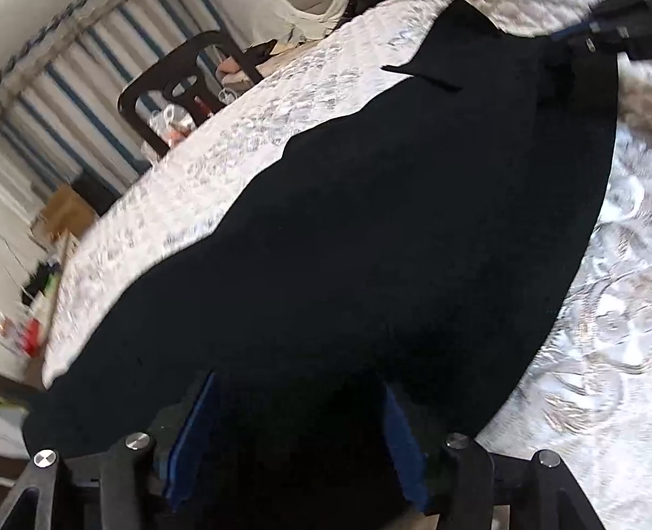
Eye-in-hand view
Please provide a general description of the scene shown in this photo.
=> A large piece of black fabric, apparently a garment, is spread over a pale, shiny quilted surface resembling a bed or mattress. Dark gripper parts with blue pads are visible at the bottom edge, and another dark mechanical part appears at the upper right. In the background are a dark chair, a striped curtain and assorted clutter.
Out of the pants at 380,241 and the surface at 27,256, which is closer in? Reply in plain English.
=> Weighing the pants at 380,241 against the surface at 27,256 for camera distance, the nearer is the pants at 380,241.
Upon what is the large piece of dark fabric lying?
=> The black fabric is lying on a pale, shiny quilted surface that resembles a bed.
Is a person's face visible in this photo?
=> No, no person's face is visible in the photo.
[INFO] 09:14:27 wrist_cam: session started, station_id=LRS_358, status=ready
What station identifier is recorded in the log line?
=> The recorded station identifier is LRS_358.
